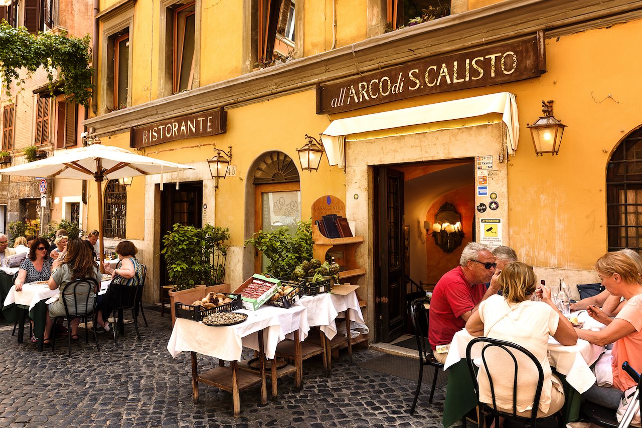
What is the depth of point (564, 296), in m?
3.578
